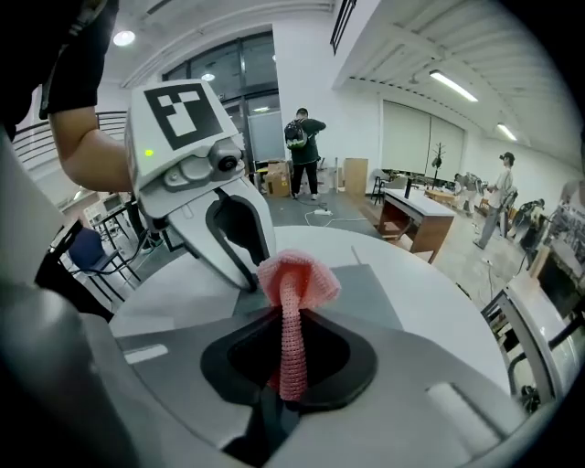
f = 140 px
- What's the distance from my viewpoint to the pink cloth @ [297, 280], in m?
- 0.105 m.
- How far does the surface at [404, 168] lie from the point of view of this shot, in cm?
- 306.5 cm.
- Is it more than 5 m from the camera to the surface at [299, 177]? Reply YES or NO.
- NO.
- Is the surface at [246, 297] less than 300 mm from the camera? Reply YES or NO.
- YES.
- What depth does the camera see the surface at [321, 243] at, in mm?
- 220 mm.
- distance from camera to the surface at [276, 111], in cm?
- 276.2 cm.
